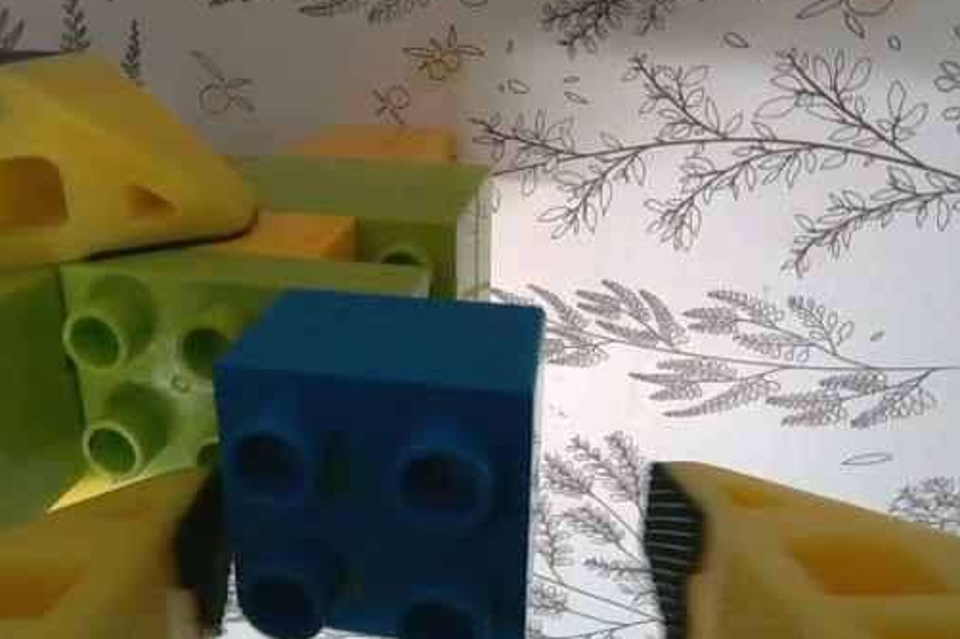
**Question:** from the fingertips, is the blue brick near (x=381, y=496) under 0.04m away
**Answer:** yes

